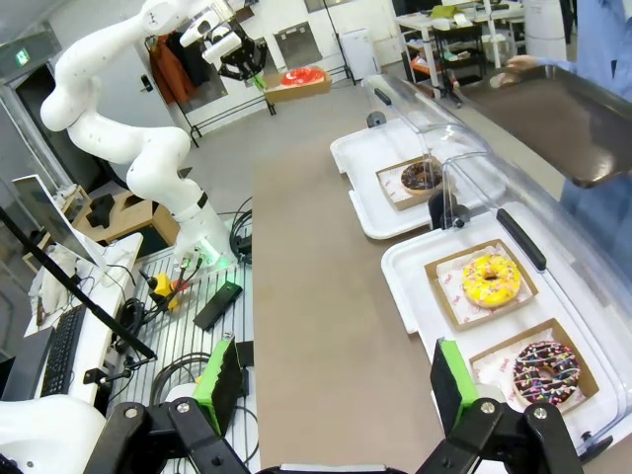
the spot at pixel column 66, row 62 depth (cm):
62.1
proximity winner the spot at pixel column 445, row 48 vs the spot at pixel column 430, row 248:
spot at pixel column 430, row 248
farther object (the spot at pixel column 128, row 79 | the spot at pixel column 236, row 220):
spot at pixel column 128, row 79
